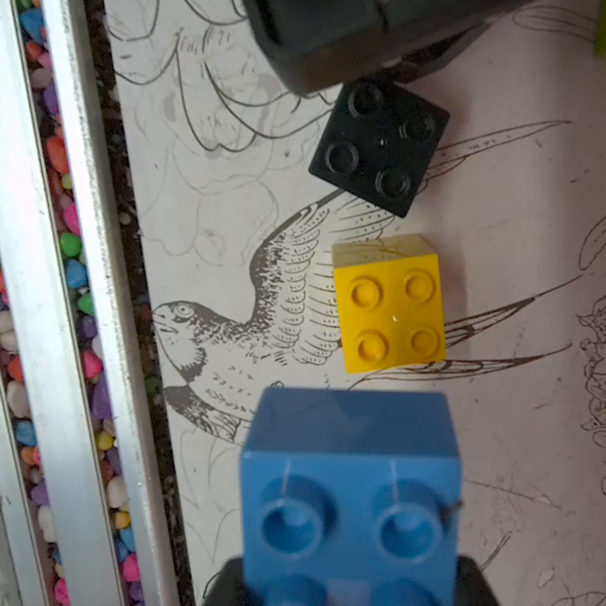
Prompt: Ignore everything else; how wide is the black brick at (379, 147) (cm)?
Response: 3.2cm

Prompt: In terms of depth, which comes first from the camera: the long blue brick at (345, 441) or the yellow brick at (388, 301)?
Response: the long blue brick

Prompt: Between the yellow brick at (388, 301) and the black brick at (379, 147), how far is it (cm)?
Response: 4.3cm

